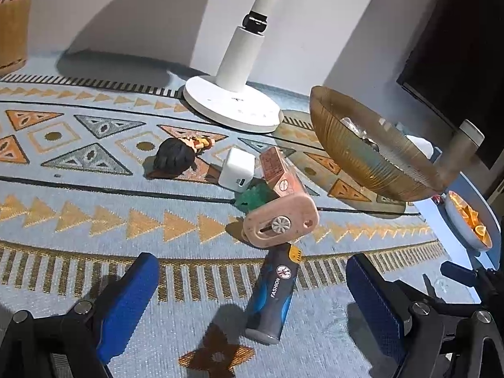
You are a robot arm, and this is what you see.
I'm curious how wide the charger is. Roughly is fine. 3 centimetres
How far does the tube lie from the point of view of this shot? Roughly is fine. 15 centimetres
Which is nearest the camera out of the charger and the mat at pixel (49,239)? the mat
